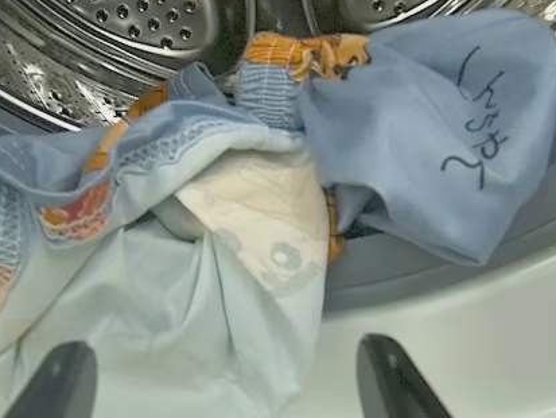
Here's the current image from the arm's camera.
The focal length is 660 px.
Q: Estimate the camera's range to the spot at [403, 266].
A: 7.9 inches.
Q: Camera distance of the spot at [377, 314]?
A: 8.1 inches.
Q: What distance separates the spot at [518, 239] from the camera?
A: 7.6 inches.
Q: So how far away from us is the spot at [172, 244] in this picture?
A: 7.5 inches.
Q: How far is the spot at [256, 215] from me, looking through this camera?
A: 7.5 inches.
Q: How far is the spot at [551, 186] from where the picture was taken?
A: 7.8 inches.
